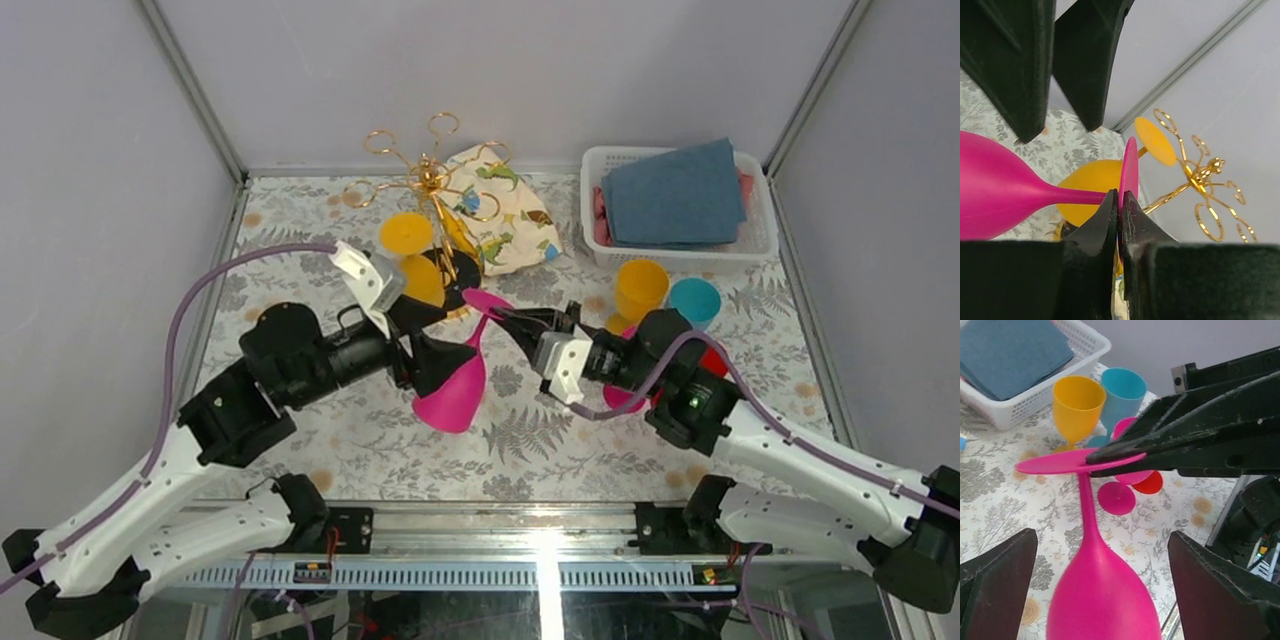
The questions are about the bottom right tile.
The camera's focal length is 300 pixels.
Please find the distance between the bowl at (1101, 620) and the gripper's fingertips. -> 5.4 cm.
